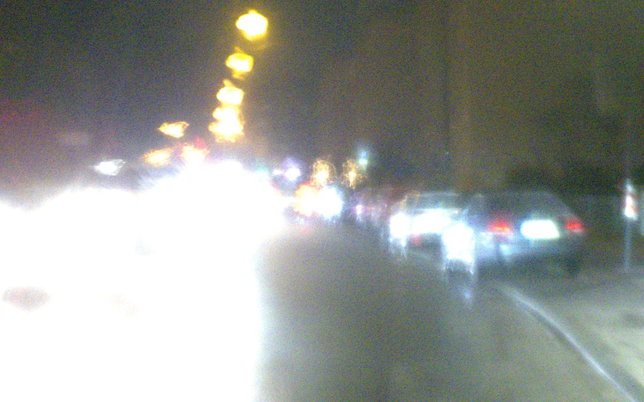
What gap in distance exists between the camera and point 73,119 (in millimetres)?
45041

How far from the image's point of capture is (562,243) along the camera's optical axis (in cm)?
2124

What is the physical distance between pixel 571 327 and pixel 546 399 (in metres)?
5.31

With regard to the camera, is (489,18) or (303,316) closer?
(303,316)

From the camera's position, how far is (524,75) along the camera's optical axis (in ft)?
223

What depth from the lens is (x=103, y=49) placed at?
1964 inches

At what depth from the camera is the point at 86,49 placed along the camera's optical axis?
163 ft

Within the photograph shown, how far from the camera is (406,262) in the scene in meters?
32.3

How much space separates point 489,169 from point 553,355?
56.8m

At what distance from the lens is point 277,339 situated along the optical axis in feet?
41.3

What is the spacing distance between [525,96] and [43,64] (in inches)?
1100

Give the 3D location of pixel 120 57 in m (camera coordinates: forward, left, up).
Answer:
(51.03, 7.98, 5.62)

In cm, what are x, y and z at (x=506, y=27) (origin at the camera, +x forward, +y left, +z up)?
(6792, -973, 910)

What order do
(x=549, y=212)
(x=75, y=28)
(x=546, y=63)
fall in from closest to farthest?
(x=549, y=212) → (x=75, y=28) → (x=546, y=63)

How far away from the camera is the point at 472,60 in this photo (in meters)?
72.0

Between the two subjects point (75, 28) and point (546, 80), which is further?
point (546, 80)

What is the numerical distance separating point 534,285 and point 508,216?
47.5 inches

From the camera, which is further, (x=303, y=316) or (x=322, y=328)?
(x=303, y=316)

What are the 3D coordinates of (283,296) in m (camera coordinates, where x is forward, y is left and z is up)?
(18.22, 0.54, -1.34)

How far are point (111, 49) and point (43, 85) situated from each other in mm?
2985

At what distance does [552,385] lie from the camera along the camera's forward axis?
10006 millimetres

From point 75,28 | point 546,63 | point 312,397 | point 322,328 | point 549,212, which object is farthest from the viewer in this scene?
point 546,63

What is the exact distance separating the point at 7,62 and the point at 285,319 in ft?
122
